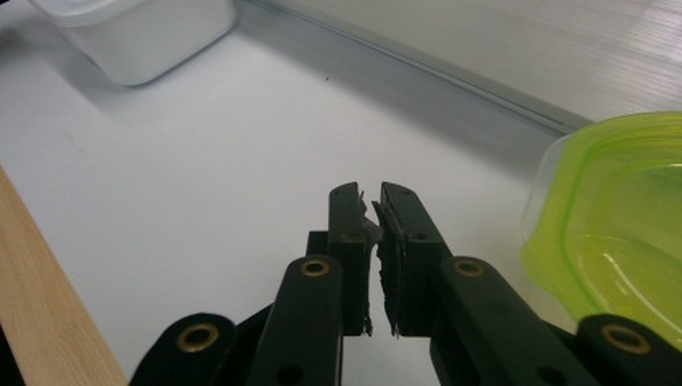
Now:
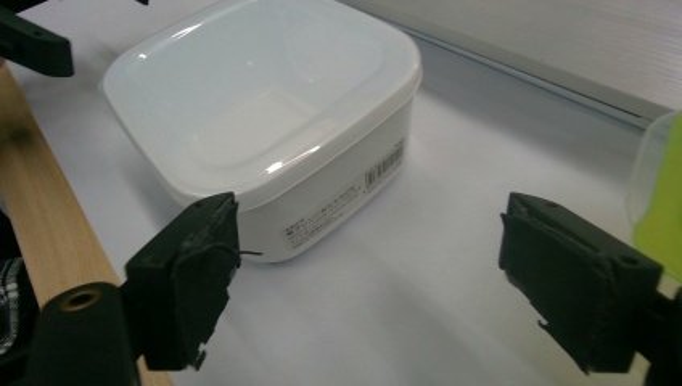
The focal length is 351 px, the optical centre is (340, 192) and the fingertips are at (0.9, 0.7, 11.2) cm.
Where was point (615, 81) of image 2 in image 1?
[542, 91]
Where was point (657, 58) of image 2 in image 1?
[579, 68]
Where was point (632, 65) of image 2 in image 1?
[558, 75]
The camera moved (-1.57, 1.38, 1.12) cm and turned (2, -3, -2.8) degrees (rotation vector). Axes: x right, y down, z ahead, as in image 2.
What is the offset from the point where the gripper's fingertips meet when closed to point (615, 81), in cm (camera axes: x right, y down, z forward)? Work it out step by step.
In image 1: (542, 91)
Lens distortion: small
Corrected for the turn = (542, 91) rotated by (-2, 3, 2.8) degrees = (570, 112)
Shift in x = 570 - 615 = -45 px
Pixels from centre = 570 - 340 = 230 px
Depth = (focal length × move right - pixels from centre × move ahead) / shift = (351 × (-1.57) - 230 × 1.12) / (-45) = (-551.07 - 257.6) / (-45) = -808.67 / (-45) = 18.0 cm
Right of the camera ≈ 14.3 cm
Down from the camera ≈ -5.8 cm
Offset = (right, down, depth) - fingertips = (14.3, -5.8, 18.0) - (0.9, 0.7, 11.2) = (13.4, -6.5, 6.8) cm
Between the fingers? no
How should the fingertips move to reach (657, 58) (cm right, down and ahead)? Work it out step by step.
In image 1: (579, 68)
Lens distortion: small
Corrected for the turn = (579, 68) rotated by (-2, 3, 2.8) degrees = (610, 90)
Shift in x = 610 - 657 = -47 px
Pixels from centre = 610 - 340 = 270 px
Depth = (focal length × move right - pixels from centre × move ahead) / shift = (351 × (-1.57) - 270 × 1.12) / (-47) = (-551.07 - 302.4) / (-47) = -853.47 / (-47) = 18.2 cm
Right of the camera ≈ 16.6 cm
Down from the camera ≈ -7.0 cm
Offset = (right, down, depth) - fingertips = (16.6, -7.0, 18.2) - (0.9, 0.7, 11.2) = (15.7, -7.7, 7.0) cm
Between the fingers? no
